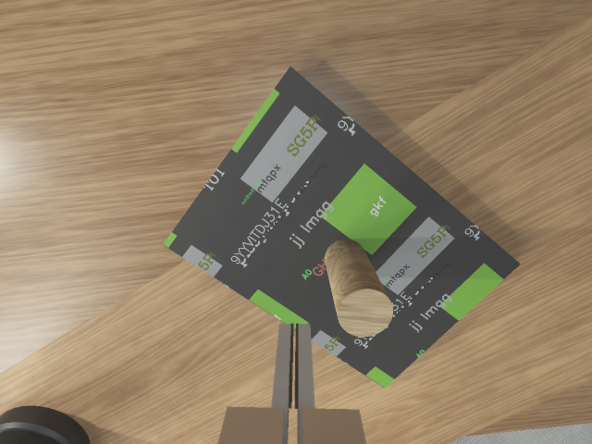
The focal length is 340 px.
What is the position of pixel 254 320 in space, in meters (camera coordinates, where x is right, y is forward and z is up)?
(-0.034, 0.284, -0.082)

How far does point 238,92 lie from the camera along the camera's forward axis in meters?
0.23

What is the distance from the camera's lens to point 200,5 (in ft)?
0.68

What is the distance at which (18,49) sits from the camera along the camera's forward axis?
0.21 m

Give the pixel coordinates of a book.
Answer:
(322, 201)

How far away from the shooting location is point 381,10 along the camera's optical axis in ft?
0.69

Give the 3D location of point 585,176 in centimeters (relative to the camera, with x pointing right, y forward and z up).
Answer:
(21.1, 24.9, 3.3)

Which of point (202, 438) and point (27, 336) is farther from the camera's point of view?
point (202, 438)

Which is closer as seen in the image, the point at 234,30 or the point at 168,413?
the point at 234,30

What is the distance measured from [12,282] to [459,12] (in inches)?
14.78

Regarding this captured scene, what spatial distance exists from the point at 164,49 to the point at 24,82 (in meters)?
0.10

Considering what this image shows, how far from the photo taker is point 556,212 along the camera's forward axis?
0.845ft

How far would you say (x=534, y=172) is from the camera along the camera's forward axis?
0.810 feet

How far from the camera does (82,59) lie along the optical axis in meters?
0.22

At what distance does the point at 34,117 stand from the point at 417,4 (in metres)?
0.26

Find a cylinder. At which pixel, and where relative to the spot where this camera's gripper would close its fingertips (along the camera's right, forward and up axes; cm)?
[357, 289], offset (3.4, 5.5, 0.9)

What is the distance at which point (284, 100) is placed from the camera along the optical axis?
0.708 feet

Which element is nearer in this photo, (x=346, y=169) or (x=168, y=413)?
(x=346, y=169)

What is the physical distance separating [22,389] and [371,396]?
314mm
